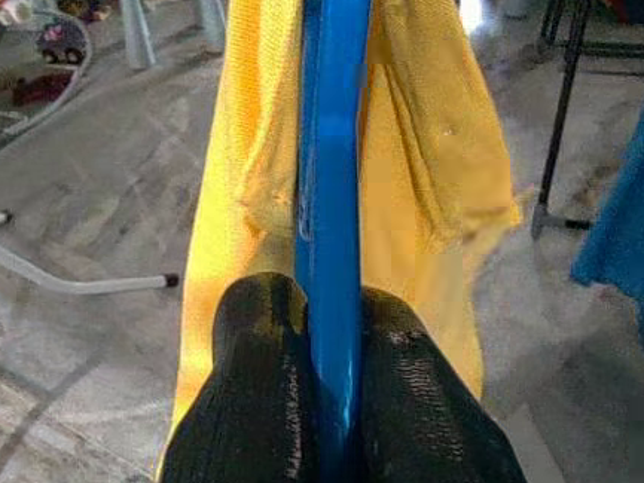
**Which is nearer to the camera, would you say: the surface at 371,333 or the surface at 561,280?**
The surface at 371,333

**How far does the camera sit from the surface at 313,344 in millimetres?**
72 mm

**Depth of the surface at 131,358 from the viewer in millimetres?**
973 mm

**Tell me the distance from the camera to the surface at 455,214. (Unit: millimetres)**
135 mm

**Less than 180 mm from the camera: is that where the surface at 266,177 is?**
Yes

**Give me the depth of the surface at 594,315. (Unit: millimetres)**
1044 mm

**What's the as-the-crow-flies distance from the surface at 561,280 to the surface at 131,358 in millimetres?**
766 mm

